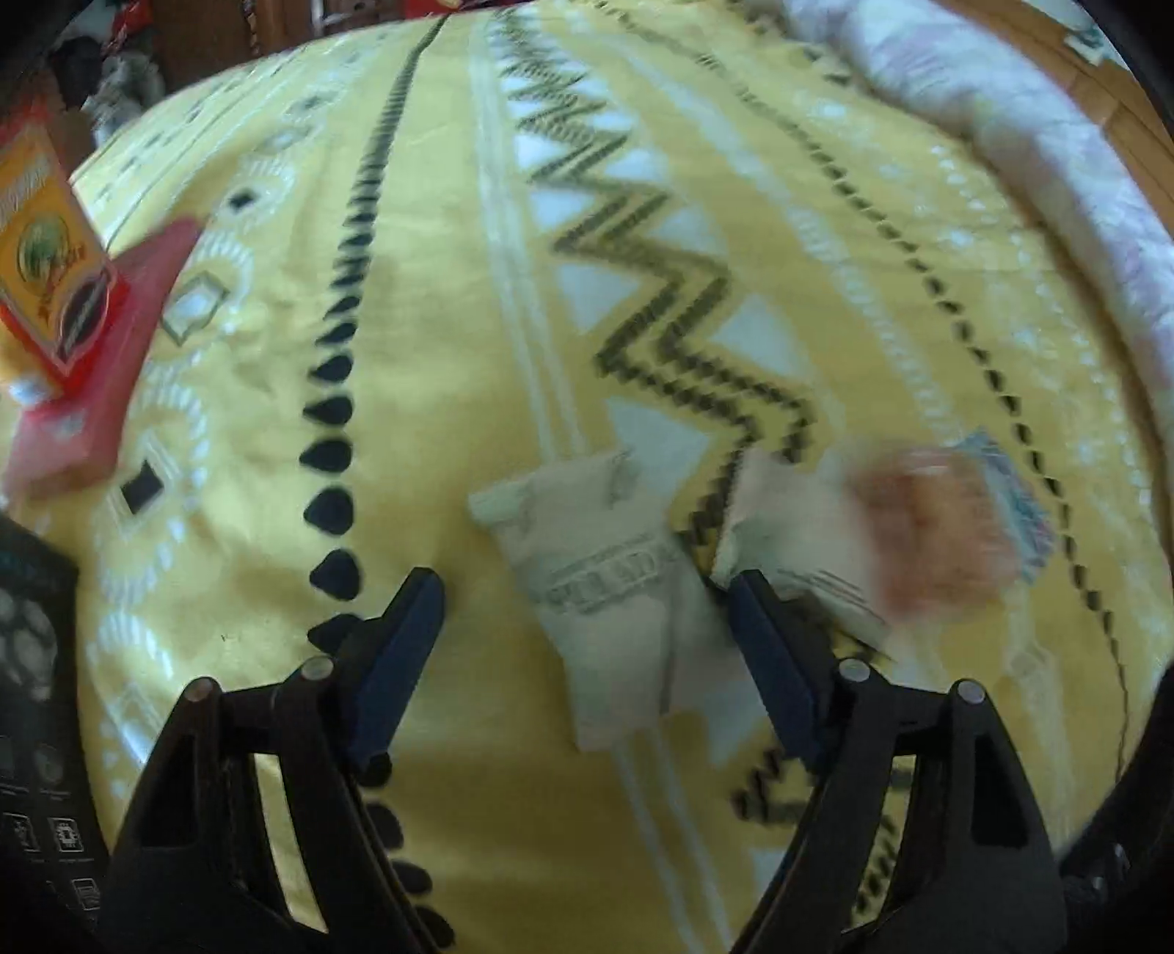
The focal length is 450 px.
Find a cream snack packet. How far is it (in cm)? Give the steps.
Position in the image: (642, 641)
Edges: (540, 620), (685, 554)
Size in the image = sqrt((685 - 540)^2 + (620 - 554)^2) = 159 px
Actual size: about 4.0 cm
Depth = focal length * actual size / size in the image = 450 * 4.0 / 159 = 11.3 cm
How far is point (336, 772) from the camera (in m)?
0.044
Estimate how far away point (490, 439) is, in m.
0.131
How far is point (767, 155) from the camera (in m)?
0.246
